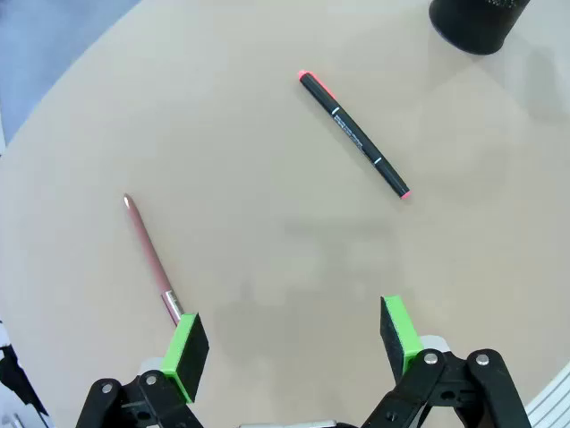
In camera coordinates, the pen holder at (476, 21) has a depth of 8.1 inches.
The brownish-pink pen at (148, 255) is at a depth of 10.5 inches.
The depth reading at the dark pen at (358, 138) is 9.7 inches.
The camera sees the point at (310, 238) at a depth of 9.9 inches.
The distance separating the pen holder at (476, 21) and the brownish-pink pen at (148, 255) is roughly 13.7 inches.
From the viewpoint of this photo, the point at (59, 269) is 11.5 inches away.
